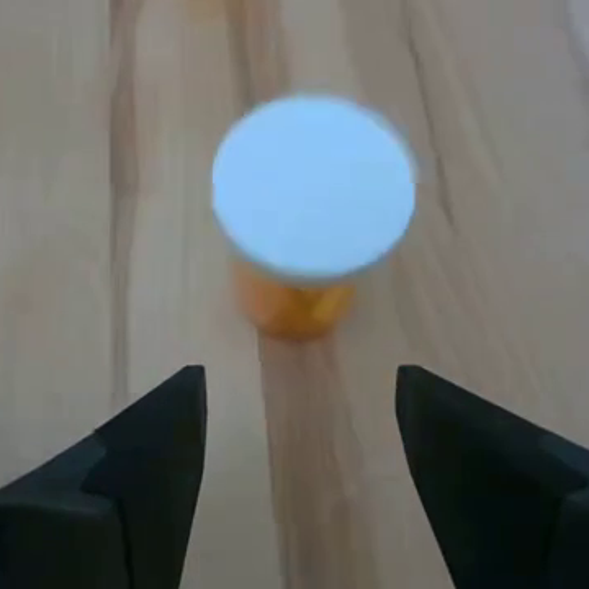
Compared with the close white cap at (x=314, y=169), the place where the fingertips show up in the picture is lower.
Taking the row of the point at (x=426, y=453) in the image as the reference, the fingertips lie above it.
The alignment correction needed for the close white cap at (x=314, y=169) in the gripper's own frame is 0.3 cm right and 4.2 cm up.
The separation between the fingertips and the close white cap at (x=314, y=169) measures 4.8 cm.
